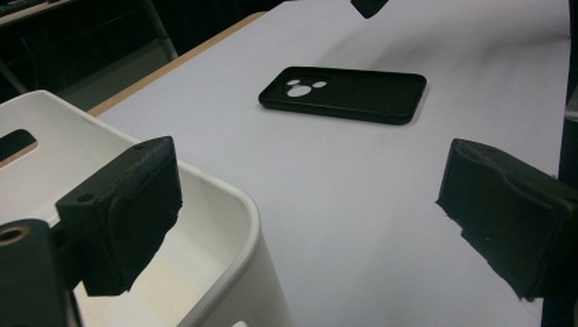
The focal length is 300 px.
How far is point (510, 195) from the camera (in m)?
0.068
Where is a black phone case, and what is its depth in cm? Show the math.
Pixel: (345, 94)
Opposite edges: (264, 88), (420, 100)
Size in the image = √((420 − 264)² + (100 − 88)²) = 156 px
Physical size ≈ 17.3 cm
Distance from the camera = focal length × physical size / size in the image = 300 × 17.3 / 156 = 33.3 cm
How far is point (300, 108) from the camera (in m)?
0.314
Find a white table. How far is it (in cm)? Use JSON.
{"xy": [381, 225], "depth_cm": 19.6}
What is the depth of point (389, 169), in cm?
23.0
